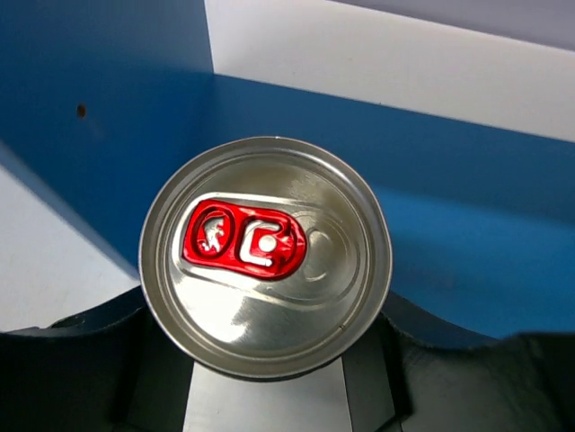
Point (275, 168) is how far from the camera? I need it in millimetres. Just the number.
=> 83
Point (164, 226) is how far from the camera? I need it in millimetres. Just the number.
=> 80
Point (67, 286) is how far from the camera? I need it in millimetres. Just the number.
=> 250
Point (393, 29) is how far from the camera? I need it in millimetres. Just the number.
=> 392
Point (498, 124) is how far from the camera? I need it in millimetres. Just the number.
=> 340
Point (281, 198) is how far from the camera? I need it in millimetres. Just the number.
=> 81
